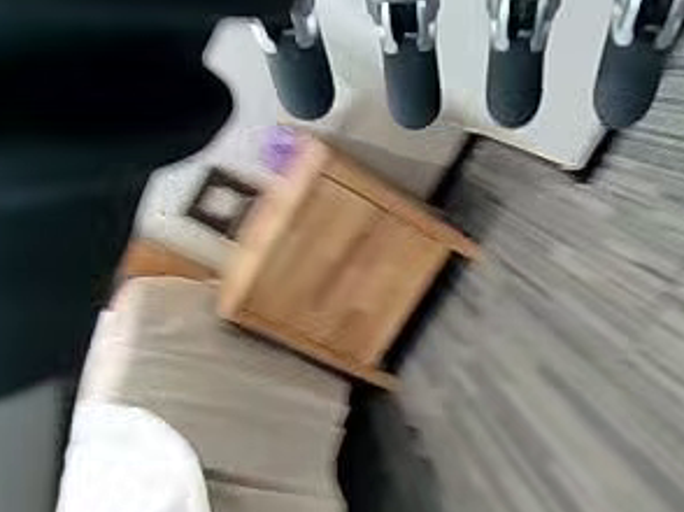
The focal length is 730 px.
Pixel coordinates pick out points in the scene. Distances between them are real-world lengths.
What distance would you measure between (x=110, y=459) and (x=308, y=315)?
0.57m

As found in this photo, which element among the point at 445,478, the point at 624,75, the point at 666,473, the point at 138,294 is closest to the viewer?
the point at 624,75

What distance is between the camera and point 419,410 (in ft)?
4.48

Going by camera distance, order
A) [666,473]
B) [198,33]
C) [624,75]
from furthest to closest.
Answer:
[666,473] > [624,75] > [198,33]

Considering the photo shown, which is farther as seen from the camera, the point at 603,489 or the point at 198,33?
the point at 603,489

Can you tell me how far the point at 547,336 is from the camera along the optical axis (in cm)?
113.7

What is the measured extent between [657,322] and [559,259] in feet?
0.89

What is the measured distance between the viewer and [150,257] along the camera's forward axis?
1.61 metres

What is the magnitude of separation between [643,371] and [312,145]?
78.3 cm

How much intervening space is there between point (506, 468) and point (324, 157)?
640mm

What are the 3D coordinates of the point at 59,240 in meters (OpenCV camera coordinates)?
(-0.031, -0.002, 0.086)

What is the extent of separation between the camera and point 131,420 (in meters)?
0.94

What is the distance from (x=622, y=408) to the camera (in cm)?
93.7

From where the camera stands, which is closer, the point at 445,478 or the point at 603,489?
the point at 603,489

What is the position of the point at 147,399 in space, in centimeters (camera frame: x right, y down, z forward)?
(-27.3, 20.4, 109.6)

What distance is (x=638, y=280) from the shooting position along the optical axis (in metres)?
1.01

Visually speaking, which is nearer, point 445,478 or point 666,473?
point 666,473

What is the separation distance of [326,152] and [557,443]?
68.0 cm

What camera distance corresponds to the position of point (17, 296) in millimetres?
88

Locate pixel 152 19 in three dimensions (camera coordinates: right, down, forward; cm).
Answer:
(-1.8, -2.3, 7.2)

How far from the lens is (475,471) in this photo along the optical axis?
1140 mm

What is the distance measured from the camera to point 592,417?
3.211 ft

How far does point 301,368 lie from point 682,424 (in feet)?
2.45
